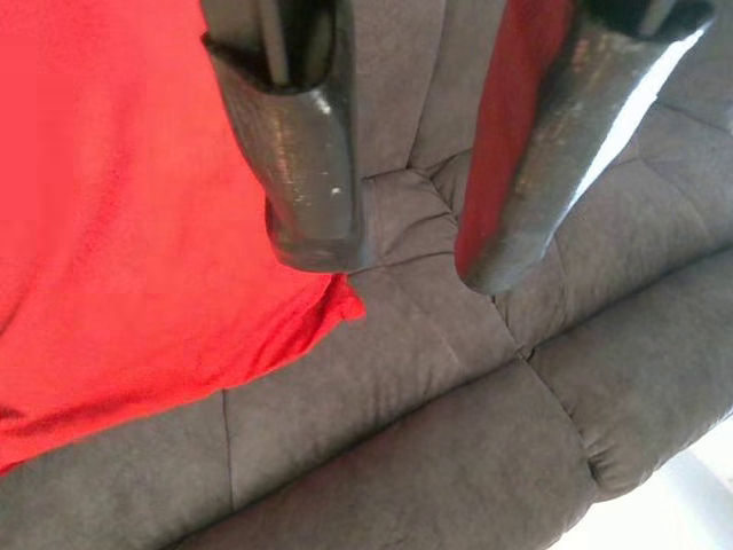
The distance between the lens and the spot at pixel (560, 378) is 24.3 in.
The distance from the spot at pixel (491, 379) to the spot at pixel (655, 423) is 8.9 in.
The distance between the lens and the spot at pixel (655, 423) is 23.5 in.
